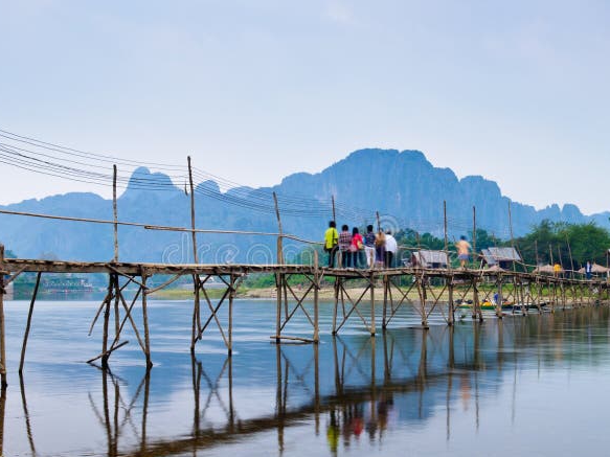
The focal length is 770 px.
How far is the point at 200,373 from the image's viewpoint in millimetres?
26810

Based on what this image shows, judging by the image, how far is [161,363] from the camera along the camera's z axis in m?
30.2

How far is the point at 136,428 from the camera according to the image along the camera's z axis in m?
17.2

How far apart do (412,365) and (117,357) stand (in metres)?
12.8

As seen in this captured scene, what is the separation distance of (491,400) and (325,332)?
25877mm

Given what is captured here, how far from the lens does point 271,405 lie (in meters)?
20.3

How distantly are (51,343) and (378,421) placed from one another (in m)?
27.8

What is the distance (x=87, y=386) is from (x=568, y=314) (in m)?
51.1

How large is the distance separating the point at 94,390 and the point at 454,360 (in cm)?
1419

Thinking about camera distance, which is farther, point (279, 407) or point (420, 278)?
point (420, 278)

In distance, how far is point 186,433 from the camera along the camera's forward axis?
16.6 metres

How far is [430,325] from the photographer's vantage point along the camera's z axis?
5029cm

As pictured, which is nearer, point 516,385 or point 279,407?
point 279,407

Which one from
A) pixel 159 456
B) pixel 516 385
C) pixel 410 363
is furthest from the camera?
pixel 410 363

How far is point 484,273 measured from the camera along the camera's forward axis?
157 ft

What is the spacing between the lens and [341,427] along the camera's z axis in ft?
56.6

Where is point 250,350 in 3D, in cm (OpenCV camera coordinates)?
(-247, 556, 3480)

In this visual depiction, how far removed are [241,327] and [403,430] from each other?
3682 cm

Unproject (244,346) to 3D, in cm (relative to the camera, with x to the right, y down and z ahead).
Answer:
(-293, 571, 3699)

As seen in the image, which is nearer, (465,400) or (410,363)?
(465,400)

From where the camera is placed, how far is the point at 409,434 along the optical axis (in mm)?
16466

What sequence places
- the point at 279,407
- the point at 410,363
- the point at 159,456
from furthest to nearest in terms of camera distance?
1. the point at 410,363
2. the point at 279,407
3. the point at 159,456

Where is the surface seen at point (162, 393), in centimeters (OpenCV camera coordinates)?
(-415, 482, 2235)
